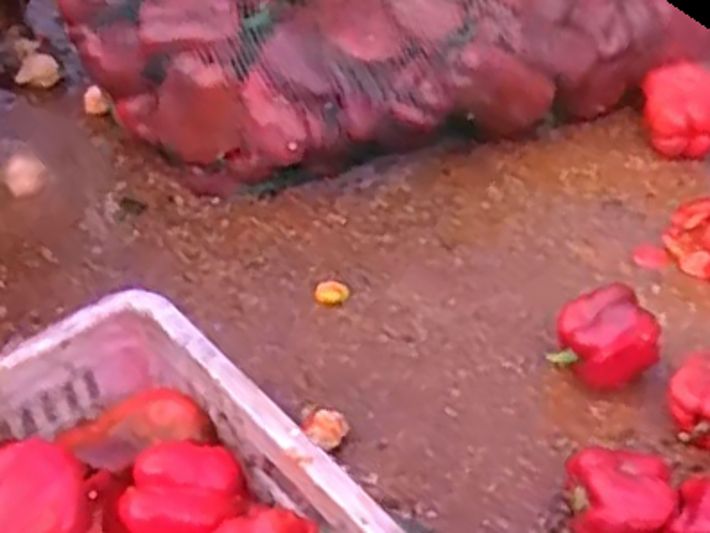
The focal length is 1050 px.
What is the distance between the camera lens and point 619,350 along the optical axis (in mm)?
979

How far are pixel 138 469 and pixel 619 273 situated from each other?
0.631 m

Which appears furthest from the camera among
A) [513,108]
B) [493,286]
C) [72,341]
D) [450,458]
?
[513,108]

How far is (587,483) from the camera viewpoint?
85.7cm

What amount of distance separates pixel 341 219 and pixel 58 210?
0.346m

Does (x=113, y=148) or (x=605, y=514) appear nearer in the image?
(x=605, y=514)

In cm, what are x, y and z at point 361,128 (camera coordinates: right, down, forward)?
(0.7, -15.7, 118.9)

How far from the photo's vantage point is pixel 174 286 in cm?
114.1

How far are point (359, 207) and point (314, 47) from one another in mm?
193

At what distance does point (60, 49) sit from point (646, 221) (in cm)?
82.4

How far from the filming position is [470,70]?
1196mm

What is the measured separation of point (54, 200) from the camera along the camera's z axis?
1.277 meters

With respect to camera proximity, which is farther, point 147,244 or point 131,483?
point 147,244

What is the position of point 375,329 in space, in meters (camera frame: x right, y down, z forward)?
(0.021, 0.065, 1.091)

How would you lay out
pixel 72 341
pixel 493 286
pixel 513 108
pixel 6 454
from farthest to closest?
pixel 513 108 > pixel 493 286 > pixel 72 341 > pixel 6 454

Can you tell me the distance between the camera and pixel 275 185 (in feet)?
4.009

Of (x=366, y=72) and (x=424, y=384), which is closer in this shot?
(x=424, y=384)

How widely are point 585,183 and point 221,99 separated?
0.434m

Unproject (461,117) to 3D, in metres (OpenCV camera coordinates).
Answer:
(0.127, -0.177, 1.252)

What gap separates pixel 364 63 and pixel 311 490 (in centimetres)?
64.8

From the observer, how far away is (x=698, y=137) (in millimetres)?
1232

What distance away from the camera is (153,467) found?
671 mm

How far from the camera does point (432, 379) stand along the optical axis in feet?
3.423
